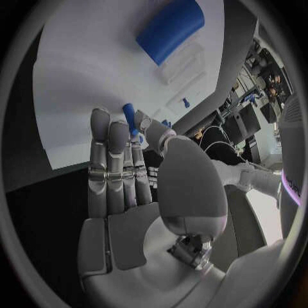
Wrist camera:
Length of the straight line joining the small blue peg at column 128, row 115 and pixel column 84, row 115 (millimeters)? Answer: approx 63 millimeters
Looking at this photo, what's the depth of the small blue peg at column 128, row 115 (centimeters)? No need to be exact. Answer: It's about 12 centimeters away.
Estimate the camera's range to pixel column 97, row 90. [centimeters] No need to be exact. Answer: 8 centimeters or so.
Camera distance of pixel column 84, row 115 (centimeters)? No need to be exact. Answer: Looks like 9 centimeters.
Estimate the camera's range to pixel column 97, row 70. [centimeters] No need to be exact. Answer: It's roughly 6 centimeters from the lens.
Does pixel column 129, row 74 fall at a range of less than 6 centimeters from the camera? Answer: no
